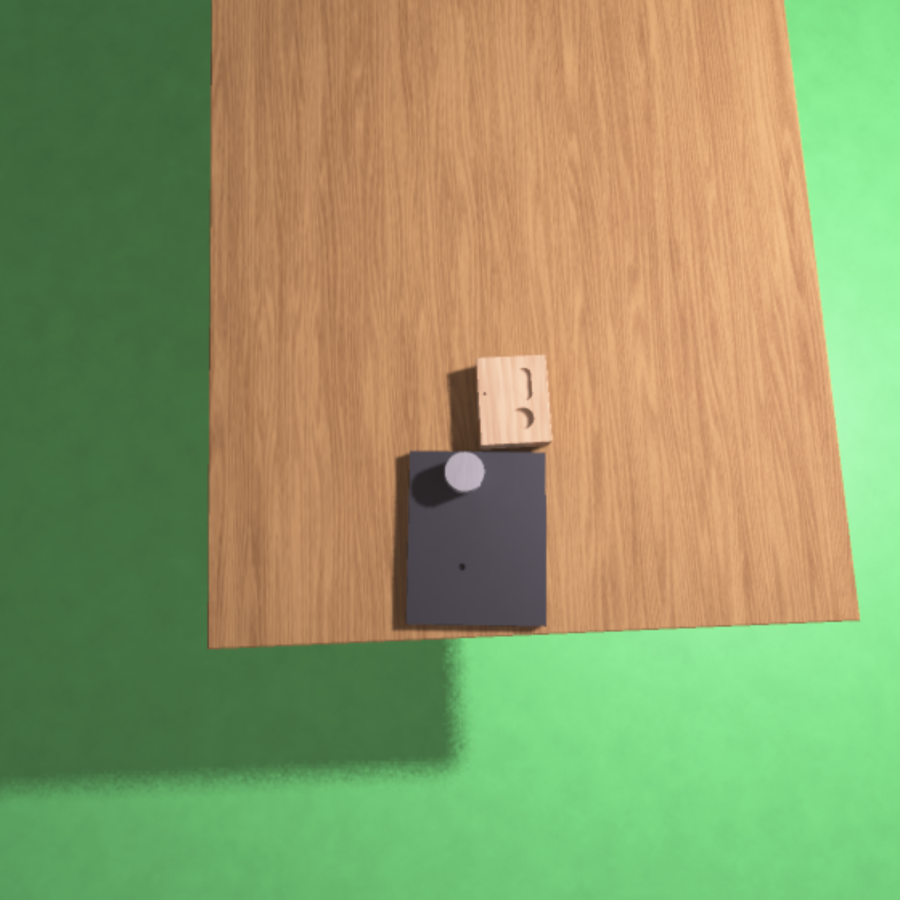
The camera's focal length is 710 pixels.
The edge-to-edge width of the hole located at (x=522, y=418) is 3 centimetres.
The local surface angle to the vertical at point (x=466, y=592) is 90 degrees.
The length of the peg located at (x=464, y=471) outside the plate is 4 centimetres.
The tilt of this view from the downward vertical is 8 degrees.
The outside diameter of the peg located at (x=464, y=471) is 4 centimetres.
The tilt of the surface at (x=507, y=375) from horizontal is 0 degrees.
